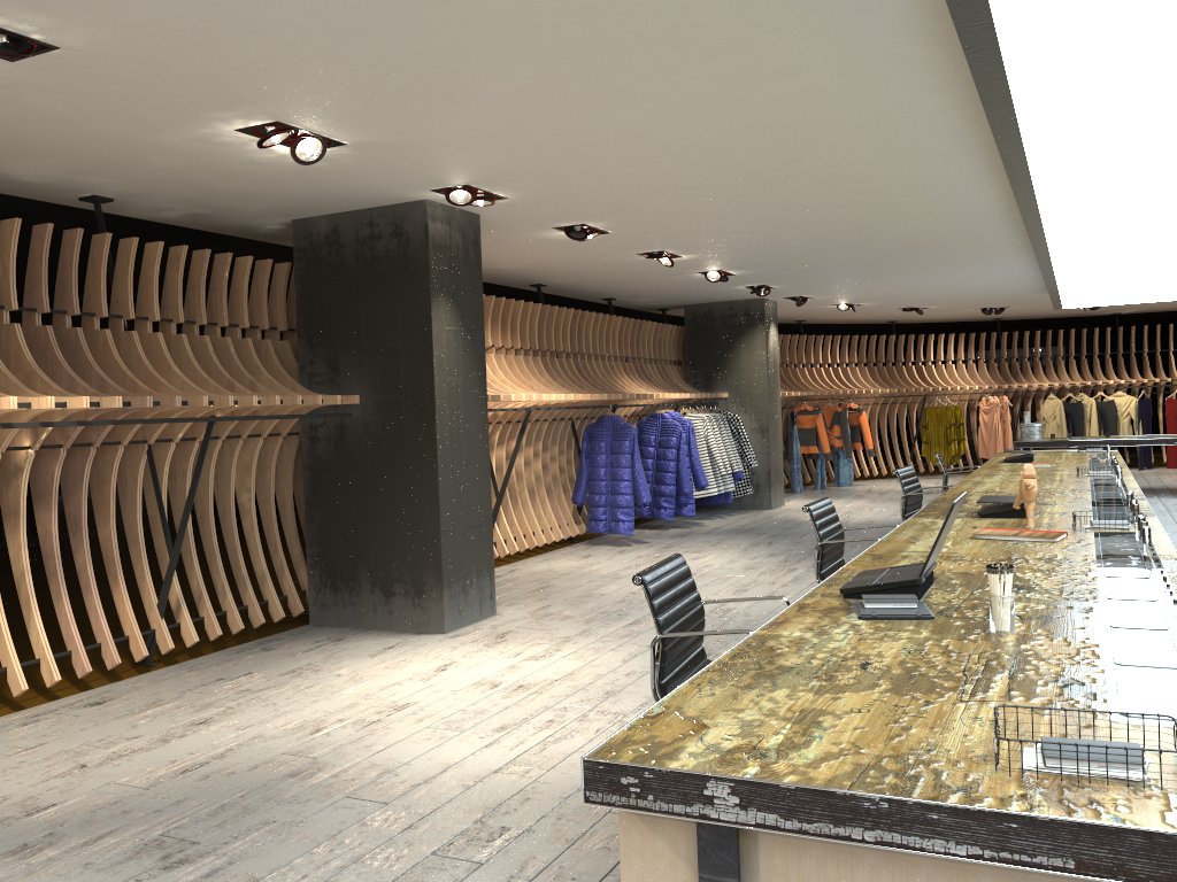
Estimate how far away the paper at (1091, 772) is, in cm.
174.2
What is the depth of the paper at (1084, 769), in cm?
174.2
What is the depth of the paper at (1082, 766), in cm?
174.2
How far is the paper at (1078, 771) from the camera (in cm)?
174.2
